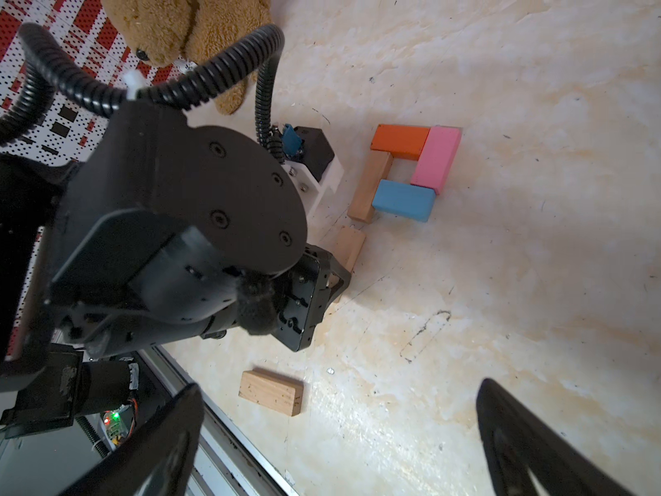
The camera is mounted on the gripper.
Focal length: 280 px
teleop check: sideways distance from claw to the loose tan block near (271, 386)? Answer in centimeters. 6.7 cm to the left
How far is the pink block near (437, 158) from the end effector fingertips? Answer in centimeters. 24.0 cm
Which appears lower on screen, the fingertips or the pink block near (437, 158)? the fingertips
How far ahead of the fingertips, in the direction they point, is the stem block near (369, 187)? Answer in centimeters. 23.5 cm
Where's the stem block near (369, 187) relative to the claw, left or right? right
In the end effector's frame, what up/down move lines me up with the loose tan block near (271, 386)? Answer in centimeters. 16.8 cm down
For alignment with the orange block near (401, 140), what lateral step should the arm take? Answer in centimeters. 6.9 cm to the right
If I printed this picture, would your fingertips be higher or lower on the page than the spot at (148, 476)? higher
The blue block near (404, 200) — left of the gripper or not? no
